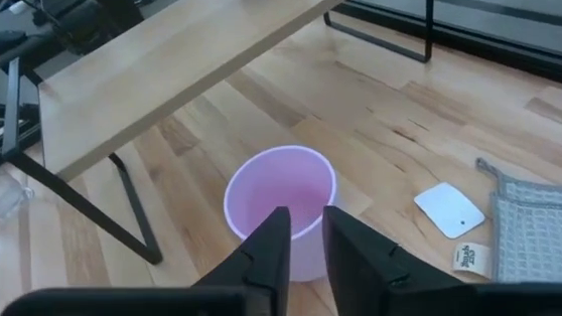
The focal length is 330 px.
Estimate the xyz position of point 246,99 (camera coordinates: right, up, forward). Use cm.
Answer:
(-5.2, 8.7, 48.4)

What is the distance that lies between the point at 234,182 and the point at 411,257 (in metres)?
0.20

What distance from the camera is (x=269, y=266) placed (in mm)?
65

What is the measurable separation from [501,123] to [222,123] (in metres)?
0.33

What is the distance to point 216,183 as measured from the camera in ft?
1.28

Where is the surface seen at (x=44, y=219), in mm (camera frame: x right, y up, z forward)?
(-330, -86, 443)

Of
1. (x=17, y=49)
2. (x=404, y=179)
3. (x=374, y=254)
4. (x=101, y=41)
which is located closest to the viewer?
(x=374, y=254)

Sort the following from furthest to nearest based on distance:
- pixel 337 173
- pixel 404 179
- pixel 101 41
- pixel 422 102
pixel 101 41
pixel 422 102
pixel 337 173
pixel 404 179

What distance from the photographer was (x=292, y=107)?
44.1 centimetres

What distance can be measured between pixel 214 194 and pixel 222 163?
4.7cm

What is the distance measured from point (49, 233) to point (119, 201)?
104 mm

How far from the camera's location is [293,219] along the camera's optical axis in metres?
0.31

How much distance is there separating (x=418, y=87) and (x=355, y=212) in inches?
7.29

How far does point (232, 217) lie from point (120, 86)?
0.560 feet

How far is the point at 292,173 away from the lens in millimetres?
278

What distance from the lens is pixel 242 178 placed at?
26.4 centimetres

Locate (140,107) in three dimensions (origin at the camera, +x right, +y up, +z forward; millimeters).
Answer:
(-115, 42, 264)

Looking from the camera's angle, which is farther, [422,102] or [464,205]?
[422,102]

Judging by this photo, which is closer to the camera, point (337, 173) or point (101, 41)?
point (337, 173)

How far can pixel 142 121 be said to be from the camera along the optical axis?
255 mm

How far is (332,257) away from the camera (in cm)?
9.2

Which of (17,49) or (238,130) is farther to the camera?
(17,49)

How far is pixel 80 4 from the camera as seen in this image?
53.0 cm
